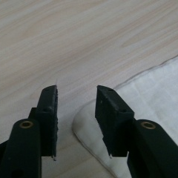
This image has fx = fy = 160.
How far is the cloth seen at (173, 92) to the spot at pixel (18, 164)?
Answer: 13.8 cm
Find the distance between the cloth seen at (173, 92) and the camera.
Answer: 14.8 cm
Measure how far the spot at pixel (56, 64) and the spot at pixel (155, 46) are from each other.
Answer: 9.6 cm
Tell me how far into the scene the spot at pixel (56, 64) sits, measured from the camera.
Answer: 15.0 cm
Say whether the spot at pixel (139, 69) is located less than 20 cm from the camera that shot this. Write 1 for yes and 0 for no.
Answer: 1
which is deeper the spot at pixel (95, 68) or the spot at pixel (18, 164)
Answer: the spot at pixel (95, 68)
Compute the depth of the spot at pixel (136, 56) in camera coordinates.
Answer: 16.0 cm
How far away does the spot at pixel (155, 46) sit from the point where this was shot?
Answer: 16.6 cm
